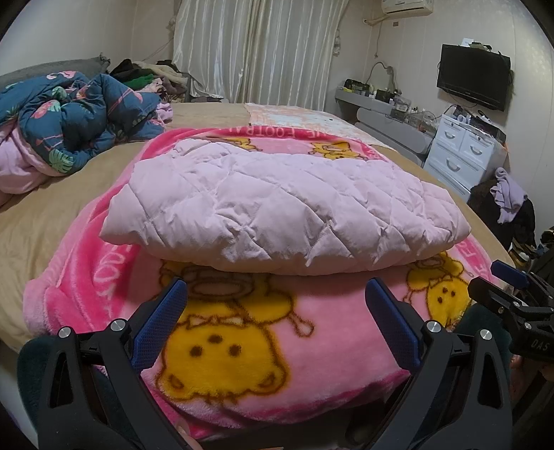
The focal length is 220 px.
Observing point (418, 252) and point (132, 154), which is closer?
point (418, 252)

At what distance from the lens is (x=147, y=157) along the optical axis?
574mm

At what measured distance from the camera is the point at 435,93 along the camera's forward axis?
1.451 m

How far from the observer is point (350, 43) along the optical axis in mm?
2197

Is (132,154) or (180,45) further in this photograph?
(180,45)

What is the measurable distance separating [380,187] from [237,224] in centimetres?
25.0

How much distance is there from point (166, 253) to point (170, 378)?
5.58 inches

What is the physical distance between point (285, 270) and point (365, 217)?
0.406 feet

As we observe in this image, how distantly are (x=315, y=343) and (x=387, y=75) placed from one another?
311.9cm

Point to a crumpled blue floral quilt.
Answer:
[76,126]

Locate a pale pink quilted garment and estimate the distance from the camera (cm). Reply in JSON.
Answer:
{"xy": [275, 204], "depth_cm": 24.8}

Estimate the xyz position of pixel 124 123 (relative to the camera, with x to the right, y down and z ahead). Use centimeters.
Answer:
(-64.1, -42.5, 68.3)

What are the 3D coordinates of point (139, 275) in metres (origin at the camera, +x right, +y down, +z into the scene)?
(-0.189, 0.070, 0.254)

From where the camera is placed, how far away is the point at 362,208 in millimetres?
280

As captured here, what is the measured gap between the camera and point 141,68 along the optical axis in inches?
60.82

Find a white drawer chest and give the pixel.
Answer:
(463, 151)

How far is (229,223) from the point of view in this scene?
228mm

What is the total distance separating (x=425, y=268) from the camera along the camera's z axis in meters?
0.331

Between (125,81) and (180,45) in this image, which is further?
(180,45)

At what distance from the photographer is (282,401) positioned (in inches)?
7.42

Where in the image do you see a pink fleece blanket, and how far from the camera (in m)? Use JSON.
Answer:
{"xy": [240, 335], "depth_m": 0.226}

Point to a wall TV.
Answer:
(474, 78)
